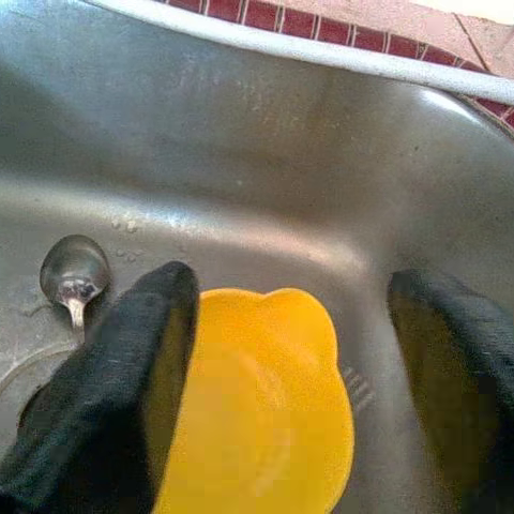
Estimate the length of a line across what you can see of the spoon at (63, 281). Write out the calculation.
Real span ≈ 3.5 cm
Edges: (41, 272), (96, 296)
Apparent span = √((96 − 41)² + (296 − 272)²) = 60 px
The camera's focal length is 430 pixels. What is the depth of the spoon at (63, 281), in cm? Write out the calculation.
Distance from the camera = focal length × real span / apparent span = 430 × 3.5 / 60 = 25.1 cm
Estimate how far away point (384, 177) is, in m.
0.248
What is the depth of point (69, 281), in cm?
26.1
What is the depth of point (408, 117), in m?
0.222
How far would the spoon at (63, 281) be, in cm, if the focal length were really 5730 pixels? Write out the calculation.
Distance from the camera = focal length × real span / apparent span = 5730 × 3.5 / 60 = 334.2 cm
